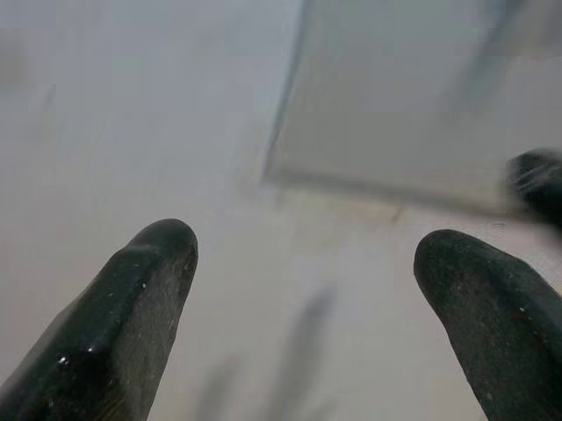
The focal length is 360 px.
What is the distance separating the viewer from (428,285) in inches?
3.79

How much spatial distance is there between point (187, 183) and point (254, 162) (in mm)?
35

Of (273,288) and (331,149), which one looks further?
(273,288)

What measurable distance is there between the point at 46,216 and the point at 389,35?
181mm

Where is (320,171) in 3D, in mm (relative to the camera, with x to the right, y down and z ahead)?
(18, -19, 180)

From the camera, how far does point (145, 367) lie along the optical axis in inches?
2.71

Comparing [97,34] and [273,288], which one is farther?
[273,288]

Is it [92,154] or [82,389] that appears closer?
[82,389]

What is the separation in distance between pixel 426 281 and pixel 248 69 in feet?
0.36

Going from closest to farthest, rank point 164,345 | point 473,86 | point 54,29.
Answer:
point 164,345 → point 54,29 → point 473,86

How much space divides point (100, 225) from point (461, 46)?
0.19 m

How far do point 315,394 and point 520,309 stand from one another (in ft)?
0.82

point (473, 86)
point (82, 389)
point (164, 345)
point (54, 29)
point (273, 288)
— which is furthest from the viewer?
point (273, 288)

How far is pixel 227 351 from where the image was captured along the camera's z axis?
9.40 inches

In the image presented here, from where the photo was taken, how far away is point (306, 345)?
24.7 cm

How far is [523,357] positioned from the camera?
62mm

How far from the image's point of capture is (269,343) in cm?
24.1

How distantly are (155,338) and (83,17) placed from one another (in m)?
0.13

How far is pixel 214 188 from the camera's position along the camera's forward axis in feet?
0.59

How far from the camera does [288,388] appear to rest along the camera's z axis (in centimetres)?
26.9

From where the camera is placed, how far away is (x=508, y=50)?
0.16 meters

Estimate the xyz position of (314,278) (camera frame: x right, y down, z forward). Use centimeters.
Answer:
(1.9, 4.2, 21.7)

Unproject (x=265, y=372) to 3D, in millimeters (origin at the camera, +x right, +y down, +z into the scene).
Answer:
(-13, 117, 256)
